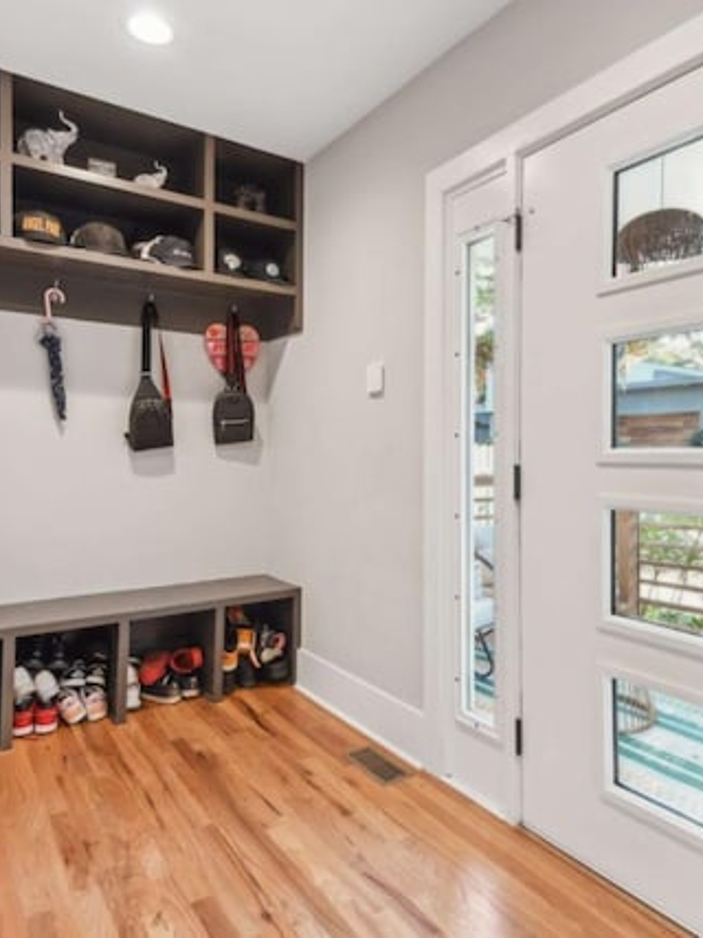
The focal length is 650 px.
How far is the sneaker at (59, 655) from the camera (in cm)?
271.9
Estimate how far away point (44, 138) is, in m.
2.50
